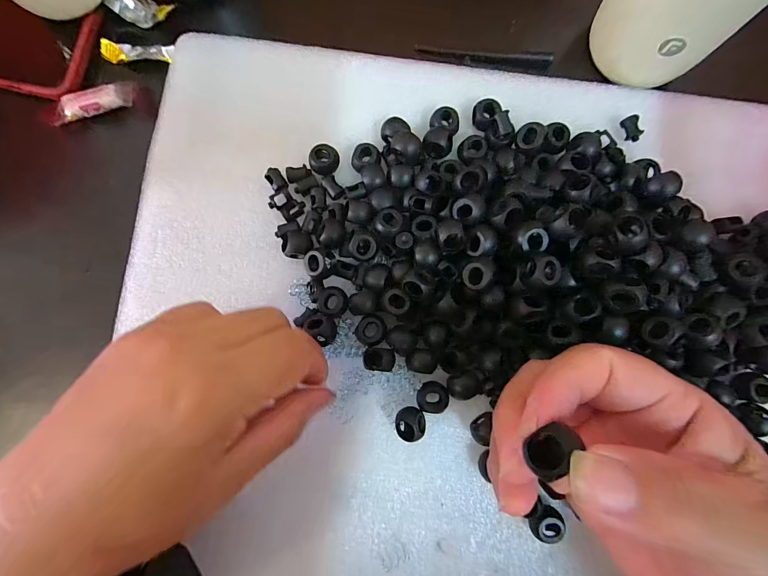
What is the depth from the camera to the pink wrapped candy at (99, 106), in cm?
23.1
